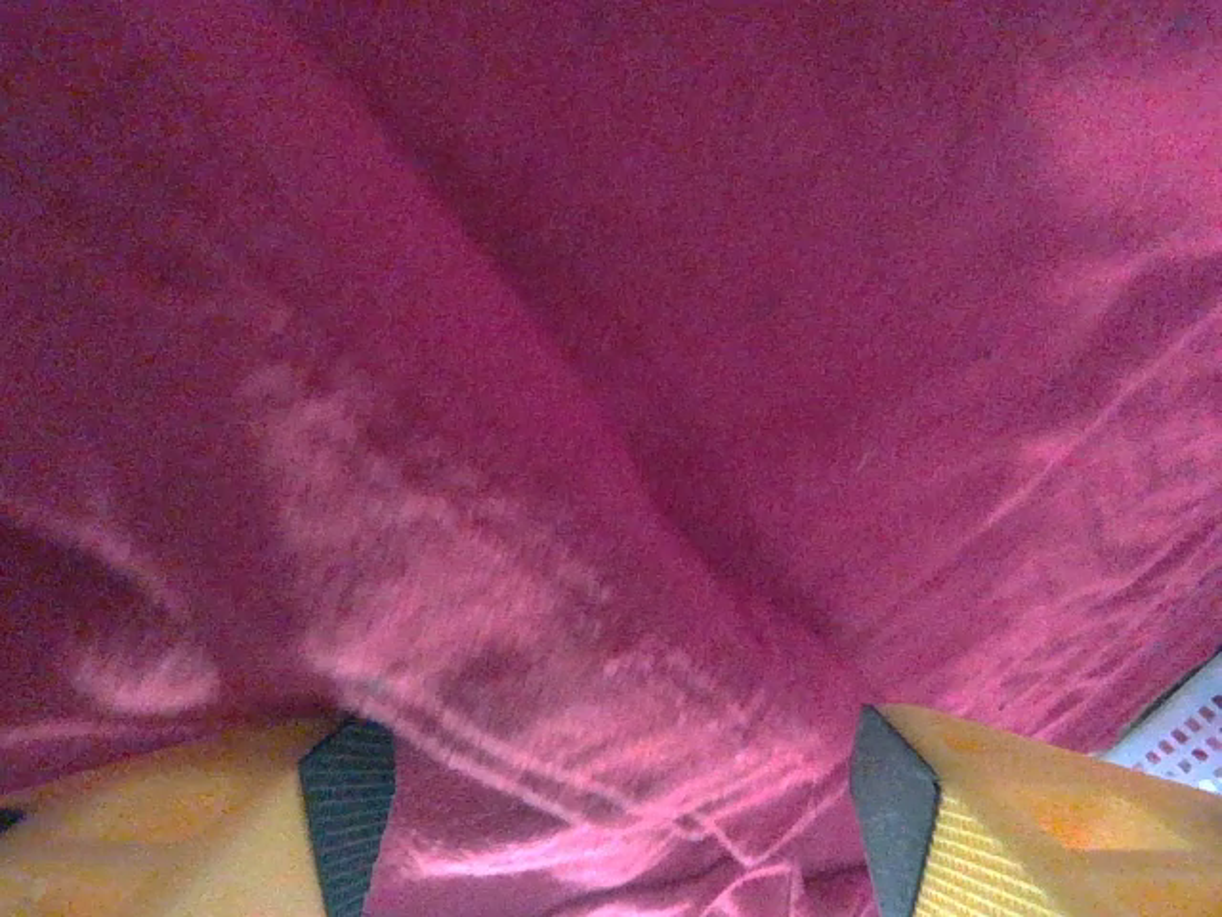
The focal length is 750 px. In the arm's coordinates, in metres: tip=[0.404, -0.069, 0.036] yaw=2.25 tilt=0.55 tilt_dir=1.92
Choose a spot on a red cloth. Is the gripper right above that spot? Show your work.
Red cloth: pixel (600, 396)
Where the gripper would land: (580, 631)
Gap right in the picture ≈ 0.008 m
Gap up in the picture ≈ 0.032 m
Picture right, in the arm's axes = (cos(yaw), sin(yaw)) = (cos(2.25), sin(2.25)) = (-0.628, 0.778)
Picture up, in the arm's axes = (-sin(yaw), cos(yaw)) = (-0.778, -0.628)
Move = gap right × picture right + gap up × picture up = 0.008 × (-0.628, 0.778) + 0.032 × (-0.778, -0.628) = (-0.030, -0.014) m
Goal = tip + move = (0.404, -0.069) + (-0.030, -0.014) = (0.374, -0.083) m
Distance to move = √((-0.030)² + (-0.014)²) = 0.033 m
Lined up (within 0.02 m)? 0.033 ≥ 0.02, so no
